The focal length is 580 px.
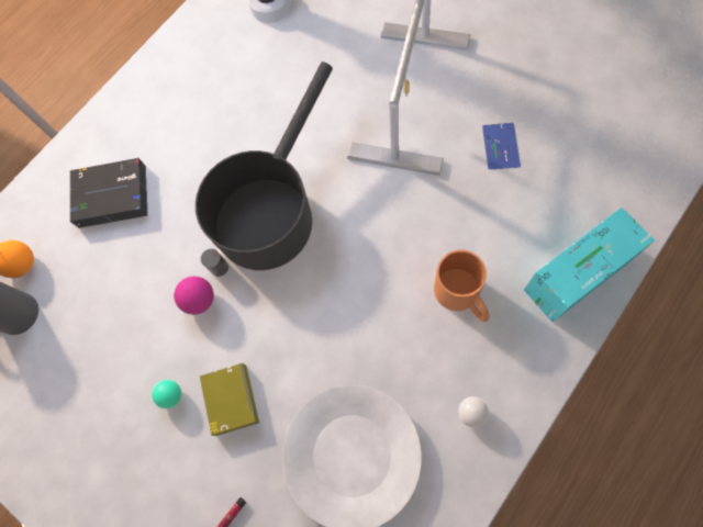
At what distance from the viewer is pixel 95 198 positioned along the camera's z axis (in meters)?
0.975

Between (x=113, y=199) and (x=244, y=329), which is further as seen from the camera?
(x=113, y=199)

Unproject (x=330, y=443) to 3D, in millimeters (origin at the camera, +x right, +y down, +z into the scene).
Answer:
(-31, 261, 841)

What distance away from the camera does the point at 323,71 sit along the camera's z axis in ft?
2.982

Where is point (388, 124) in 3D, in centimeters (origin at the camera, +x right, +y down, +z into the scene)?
(6.4, -24.2, 100.9)

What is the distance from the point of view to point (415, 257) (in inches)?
36.46

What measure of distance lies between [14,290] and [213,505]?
45.5cm

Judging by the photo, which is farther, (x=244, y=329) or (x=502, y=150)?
(x=502, y=150)

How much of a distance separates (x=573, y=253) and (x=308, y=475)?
1.611 ft

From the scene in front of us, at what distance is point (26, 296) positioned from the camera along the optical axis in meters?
0.930

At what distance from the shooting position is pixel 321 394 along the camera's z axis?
0.846 meters

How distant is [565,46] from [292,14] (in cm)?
50.6

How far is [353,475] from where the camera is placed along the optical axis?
0.824 meters

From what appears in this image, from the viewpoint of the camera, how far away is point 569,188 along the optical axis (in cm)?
94.3

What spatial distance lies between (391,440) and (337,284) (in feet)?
0.825

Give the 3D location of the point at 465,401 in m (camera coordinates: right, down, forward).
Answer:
(0.161, 0.195, 0.818)

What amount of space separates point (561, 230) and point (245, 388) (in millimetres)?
550

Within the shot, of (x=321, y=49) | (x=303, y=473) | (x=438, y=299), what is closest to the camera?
(x=303, y=473)

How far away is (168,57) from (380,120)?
16.87 inches

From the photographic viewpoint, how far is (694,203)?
1.612m

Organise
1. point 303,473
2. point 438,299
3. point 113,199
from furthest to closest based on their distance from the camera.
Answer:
point 113,199 → point 438,299 → point 303,473

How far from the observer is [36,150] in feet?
6.067
